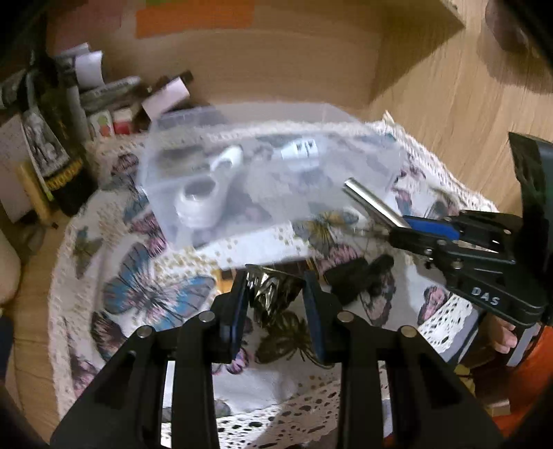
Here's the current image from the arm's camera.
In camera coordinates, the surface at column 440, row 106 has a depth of 27.0 centimeters.
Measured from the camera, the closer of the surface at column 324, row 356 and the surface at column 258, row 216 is the surface at column 324, row 356.
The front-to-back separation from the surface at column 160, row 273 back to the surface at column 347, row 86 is 25.4 centimeters.
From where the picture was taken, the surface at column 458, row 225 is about 13.3 centimeters away.
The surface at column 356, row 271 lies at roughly 17.0 centimeters from the camera.
